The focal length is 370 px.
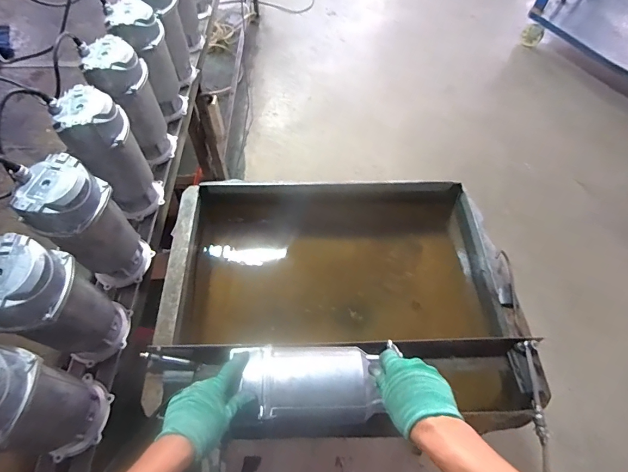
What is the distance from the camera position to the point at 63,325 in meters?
0.598

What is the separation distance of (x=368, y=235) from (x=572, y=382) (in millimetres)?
1185

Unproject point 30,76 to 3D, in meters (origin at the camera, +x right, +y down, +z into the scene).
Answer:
(-0.989, -0.557, 1.232)

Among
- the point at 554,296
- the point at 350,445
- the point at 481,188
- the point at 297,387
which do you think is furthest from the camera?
the point at 481,188

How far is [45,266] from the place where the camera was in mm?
528

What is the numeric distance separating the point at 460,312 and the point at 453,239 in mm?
203

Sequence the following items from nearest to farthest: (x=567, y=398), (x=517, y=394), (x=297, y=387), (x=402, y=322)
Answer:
(x=297, y=387) < (x=517, y=394) < (x=402, y=322) < (x=567, y=398)

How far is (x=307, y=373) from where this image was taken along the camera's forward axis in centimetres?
61.4

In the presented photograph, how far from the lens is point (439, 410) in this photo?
0.468 m

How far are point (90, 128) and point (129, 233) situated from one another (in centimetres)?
21.7

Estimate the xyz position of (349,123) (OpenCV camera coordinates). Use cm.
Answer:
(21.5, -70.3, 230.5)

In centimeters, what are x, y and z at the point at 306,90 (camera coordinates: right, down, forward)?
(-5.5, -94.8, 239.5)

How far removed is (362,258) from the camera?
3.516 ft

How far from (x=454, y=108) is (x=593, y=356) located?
164.5 cm

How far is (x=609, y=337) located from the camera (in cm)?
162.7

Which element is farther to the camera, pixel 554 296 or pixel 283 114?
pixel 283 114

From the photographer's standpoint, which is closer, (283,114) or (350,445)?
(350,445)

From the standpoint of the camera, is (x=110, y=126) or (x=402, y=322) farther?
(x=402, y=322)

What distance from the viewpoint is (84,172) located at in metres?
0.616

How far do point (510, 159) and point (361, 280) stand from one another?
5.573 feet

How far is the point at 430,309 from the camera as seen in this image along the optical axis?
99.7 centimetres

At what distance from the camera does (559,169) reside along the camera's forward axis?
7.013 ft

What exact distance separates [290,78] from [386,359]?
241.1cm
